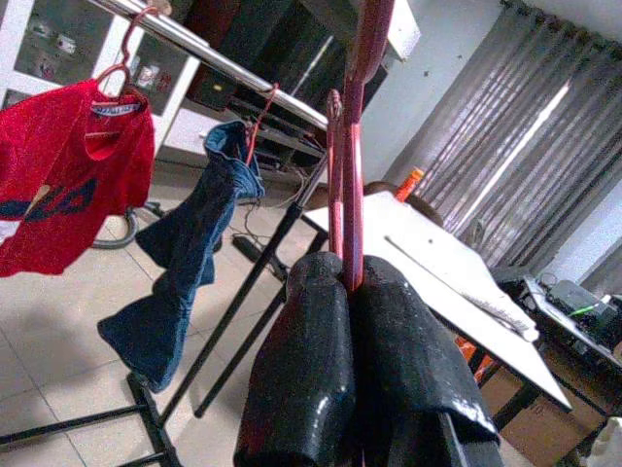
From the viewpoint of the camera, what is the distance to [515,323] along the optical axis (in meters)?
1.067

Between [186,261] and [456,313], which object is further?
[456,313]

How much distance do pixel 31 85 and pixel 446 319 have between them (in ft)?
4.353

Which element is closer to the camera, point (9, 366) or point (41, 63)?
point (9, 366)

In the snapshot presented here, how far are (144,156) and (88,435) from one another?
674 mm

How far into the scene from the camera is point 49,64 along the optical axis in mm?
1212

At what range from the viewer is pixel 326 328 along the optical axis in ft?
0.210

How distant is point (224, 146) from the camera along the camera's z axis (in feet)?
2.121

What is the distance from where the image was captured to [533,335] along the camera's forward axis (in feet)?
3.541

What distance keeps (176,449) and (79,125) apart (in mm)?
829

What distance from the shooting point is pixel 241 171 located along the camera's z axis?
0.582m

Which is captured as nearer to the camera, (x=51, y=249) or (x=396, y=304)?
(x=396, y=304)

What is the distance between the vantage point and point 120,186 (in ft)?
2.043

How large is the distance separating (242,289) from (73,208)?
1.176 ft

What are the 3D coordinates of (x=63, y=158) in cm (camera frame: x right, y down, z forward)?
(-32.9, -9.7, 51.2)

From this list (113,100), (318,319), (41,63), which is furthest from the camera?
(41,63)

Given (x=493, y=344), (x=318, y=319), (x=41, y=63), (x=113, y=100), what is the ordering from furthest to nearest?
(x=41, y=63), (x=493, y=344), (x=113, y=100), (x=318, y=319)

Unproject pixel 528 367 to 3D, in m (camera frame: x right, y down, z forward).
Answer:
(0.468, 0.297, 0.859)

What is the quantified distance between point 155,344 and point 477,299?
83.3 cm

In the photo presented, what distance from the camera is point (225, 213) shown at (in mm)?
599

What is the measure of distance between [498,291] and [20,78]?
4.940 feet

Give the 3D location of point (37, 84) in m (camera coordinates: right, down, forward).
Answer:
(-0.837, -0.445, 1.180)

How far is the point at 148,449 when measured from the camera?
933mm
